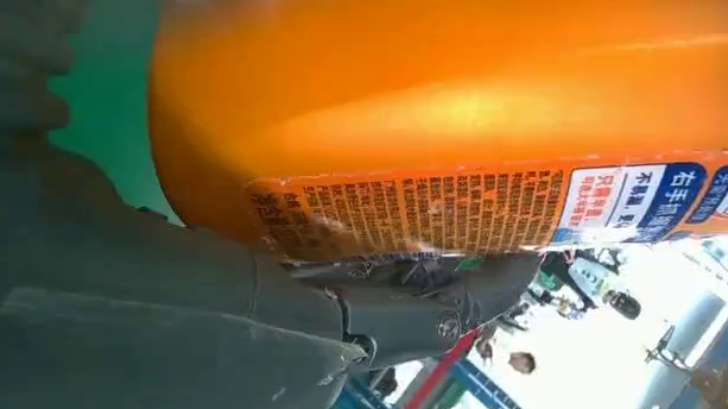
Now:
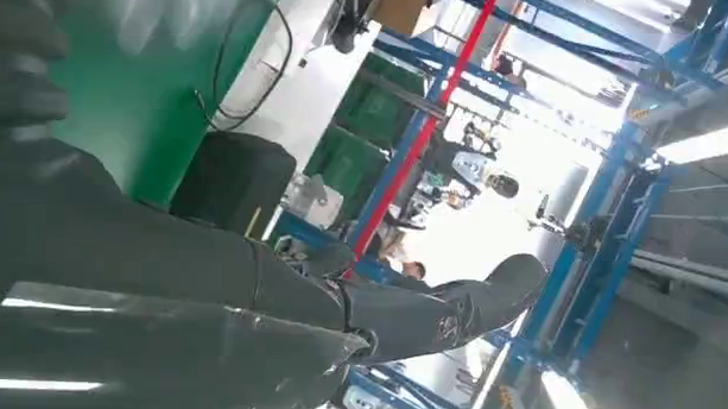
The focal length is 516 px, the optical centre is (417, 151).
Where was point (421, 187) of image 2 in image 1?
[531, 286]
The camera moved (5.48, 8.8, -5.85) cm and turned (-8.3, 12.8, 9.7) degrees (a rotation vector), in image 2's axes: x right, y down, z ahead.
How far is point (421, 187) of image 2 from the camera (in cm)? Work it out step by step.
Same point in image 1: (531, 286)
Lens distortion: small
Without the rotation = (531, 286) rotated by (8.3, -12.8, -9.7) degrees = (427, 196)
Parallax in y = 196 − 187 = 9 px, too small to triangulate
Depth ≈ 436.1 cm
